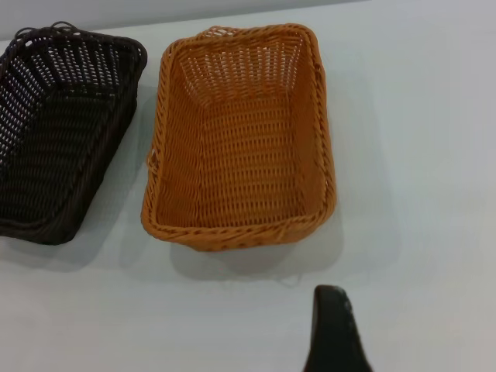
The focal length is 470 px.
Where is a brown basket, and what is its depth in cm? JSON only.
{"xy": [242, 167], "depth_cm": 57.2}
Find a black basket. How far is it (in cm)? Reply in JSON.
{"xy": [70, 79], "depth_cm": 69.0}
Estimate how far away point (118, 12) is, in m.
0.76
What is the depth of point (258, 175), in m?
0.56
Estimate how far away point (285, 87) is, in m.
0.62
